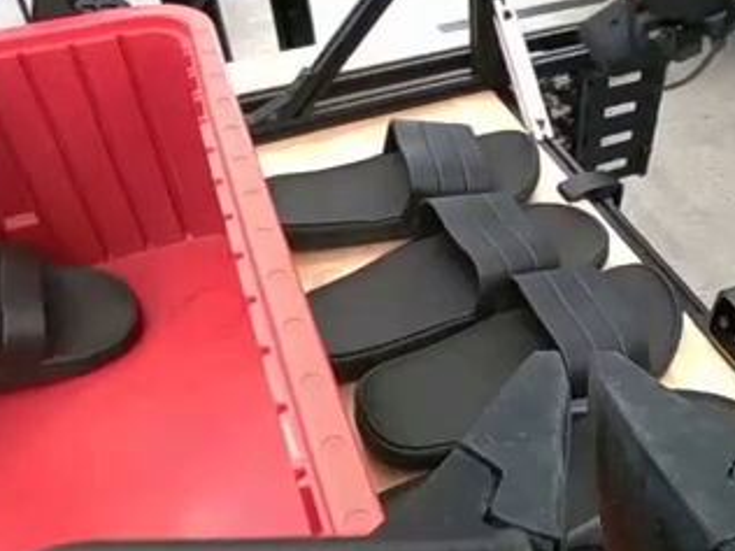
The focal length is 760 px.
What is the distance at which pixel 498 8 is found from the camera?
2.563ft

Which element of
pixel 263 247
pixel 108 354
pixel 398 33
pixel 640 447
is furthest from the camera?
pixel 398 33

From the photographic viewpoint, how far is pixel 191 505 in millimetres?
507

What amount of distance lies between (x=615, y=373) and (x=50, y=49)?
557mm

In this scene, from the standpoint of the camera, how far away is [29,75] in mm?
570

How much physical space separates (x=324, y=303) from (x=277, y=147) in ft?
0.875

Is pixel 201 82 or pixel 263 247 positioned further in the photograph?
pixel 201 82

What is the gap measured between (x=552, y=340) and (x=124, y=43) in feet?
1.228

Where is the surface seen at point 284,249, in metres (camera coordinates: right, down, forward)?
(-0.037, -0.012, 0.370)

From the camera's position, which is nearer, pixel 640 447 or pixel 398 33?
pixel 640 447

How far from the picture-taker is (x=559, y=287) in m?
0.530

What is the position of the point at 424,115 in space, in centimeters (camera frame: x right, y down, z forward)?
(6.5, -17.8, 83.0)

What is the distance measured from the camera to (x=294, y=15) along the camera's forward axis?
1270mm

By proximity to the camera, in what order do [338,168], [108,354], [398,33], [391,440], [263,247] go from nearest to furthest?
[263,247]
[391,440]
[108,354]
[338,168]
[398,33]

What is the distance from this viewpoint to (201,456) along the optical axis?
533 millimetres

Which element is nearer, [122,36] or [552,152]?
[122,36]

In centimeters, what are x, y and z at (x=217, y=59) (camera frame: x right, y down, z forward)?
(-9.7, -14.4, 52.1)

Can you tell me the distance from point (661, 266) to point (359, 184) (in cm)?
28.2

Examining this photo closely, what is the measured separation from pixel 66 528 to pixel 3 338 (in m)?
0.137

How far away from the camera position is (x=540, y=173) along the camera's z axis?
69.3 centimetres

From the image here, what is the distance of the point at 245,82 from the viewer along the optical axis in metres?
0.894

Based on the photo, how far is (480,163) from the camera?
65.7 centimetres

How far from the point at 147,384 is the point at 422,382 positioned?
0.203 metres
